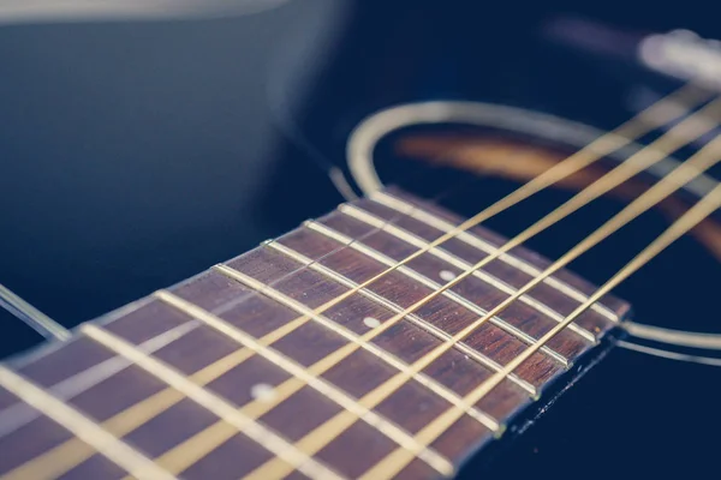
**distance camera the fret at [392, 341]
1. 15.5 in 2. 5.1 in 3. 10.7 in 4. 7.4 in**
4

